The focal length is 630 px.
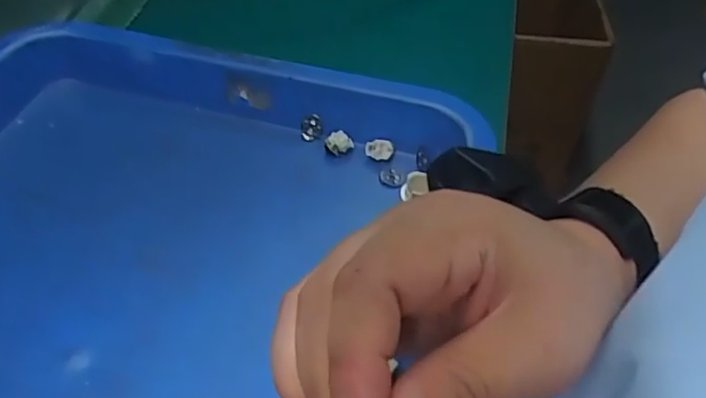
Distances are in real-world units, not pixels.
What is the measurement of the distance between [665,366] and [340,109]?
0.264 m

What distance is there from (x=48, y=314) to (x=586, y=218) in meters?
0.259

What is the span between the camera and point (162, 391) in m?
0.297

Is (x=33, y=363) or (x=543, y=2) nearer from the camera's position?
(x=33, y=363)

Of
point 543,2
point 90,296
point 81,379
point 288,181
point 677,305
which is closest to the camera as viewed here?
point 677,305

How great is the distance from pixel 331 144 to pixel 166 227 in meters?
0.113

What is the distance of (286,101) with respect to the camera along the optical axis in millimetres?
416

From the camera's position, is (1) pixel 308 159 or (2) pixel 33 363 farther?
(1) pixel 308 159

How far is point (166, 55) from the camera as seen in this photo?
1.391 feet

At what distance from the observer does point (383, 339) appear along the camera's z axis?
15.9cm

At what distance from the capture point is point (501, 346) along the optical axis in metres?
0.177

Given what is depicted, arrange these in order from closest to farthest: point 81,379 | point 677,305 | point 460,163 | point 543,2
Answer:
point 677,305, point 460,163, point 81,379, point 543,2

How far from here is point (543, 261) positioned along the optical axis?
0.187m

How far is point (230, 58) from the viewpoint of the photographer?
1.359 ft

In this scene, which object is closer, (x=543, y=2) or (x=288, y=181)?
(x=288, y=181)

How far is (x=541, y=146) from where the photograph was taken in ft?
4.088

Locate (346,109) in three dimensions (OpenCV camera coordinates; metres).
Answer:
(-0.004, -0.058, 0.406)

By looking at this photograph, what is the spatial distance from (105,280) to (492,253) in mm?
239

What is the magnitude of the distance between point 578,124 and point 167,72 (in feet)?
3.166

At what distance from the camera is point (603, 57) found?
43.53 inches

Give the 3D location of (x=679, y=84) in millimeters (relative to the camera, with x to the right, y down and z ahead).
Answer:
(971, -340, 1874)

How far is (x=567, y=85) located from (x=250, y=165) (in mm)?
898

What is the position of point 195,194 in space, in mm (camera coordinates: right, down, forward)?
(-99, -3, 394)
